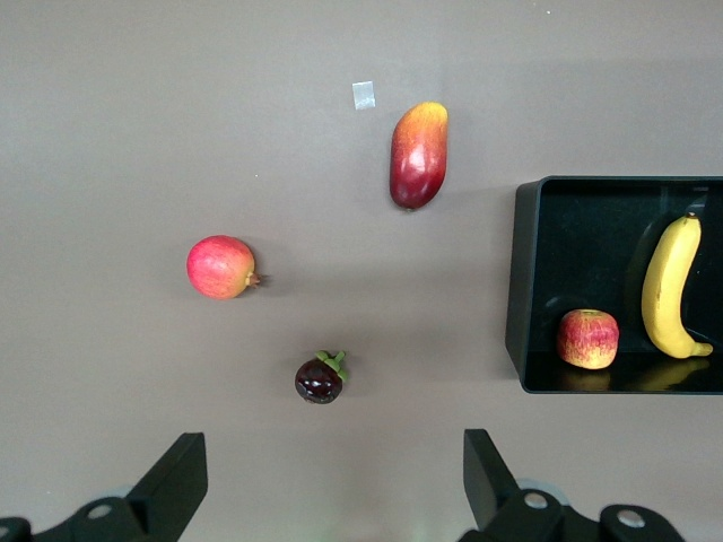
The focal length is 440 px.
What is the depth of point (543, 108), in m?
0.52
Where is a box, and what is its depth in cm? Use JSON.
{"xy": [522, 283], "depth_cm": 50.1}
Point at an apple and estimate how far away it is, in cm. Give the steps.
Position in the image: (588, 337)
Opposite edges: (588, 309), (588, 368)
Apparent span = 368 - 309 = 59 px
Actual span ≈ 7.1 cm
Distance = focal length * actual span / apparent span = 440 * 7.1 / 59 = 52.9 cm
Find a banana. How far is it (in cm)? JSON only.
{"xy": [667, 286], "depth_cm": 52.5}
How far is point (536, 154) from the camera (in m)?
0.53
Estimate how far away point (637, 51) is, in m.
0.50
